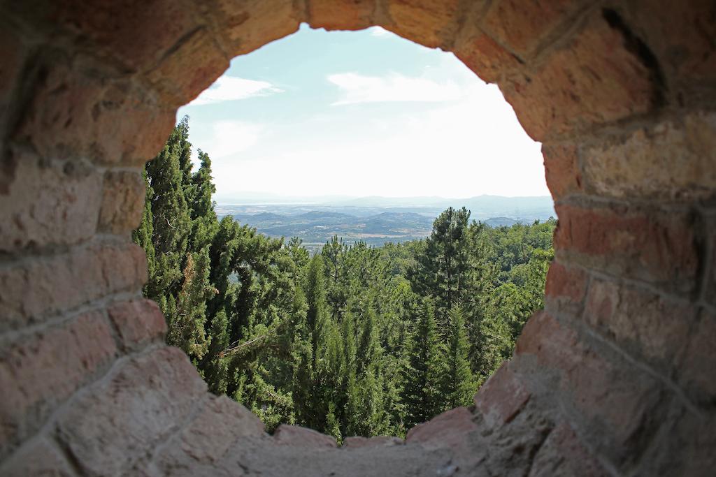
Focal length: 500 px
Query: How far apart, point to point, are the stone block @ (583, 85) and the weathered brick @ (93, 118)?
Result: 665 millimetres.
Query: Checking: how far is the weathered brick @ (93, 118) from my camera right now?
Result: 680 millimetres.
